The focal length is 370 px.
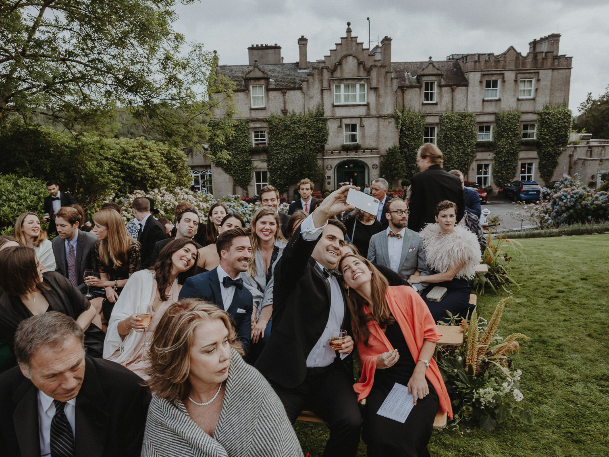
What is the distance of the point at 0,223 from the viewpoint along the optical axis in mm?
7950

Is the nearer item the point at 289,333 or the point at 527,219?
the point at 289,333

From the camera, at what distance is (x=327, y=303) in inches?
113

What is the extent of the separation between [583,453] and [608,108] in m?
53.9

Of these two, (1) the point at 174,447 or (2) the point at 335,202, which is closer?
(1) the point at 174,447

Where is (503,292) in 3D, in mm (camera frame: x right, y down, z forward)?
(3397, 1090, 6471)

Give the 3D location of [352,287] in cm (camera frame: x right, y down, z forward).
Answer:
(37, 46, 294)

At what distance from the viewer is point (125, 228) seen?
4.71m

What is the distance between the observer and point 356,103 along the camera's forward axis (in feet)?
84.9

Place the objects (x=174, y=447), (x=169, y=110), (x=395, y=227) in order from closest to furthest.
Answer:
1. (x=174, y=447)
2. (x=395, y=227)
3. (x=169, y=110)

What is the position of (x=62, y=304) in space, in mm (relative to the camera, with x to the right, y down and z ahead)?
(-2151, 677, 3276)

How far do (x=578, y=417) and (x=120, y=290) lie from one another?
16.9ft

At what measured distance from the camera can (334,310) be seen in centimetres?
296

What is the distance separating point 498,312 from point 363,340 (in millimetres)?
1474

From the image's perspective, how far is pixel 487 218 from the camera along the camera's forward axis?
11224mm

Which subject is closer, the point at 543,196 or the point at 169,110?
the point at 169,110

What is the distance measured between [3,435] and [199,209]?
9.53 m

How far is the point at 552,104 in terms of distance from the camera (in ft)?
89.7

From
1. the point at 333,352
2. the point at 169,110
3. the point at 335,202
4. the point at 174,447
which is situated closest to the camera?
the point at 174,447

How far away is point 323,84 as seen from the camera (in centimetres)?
2558

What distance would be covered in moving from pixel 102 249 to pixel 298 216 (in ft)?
8.08

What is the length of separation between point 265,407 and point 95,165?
11.9 metres

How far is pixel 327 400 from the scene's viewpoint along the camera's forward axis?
2831mm
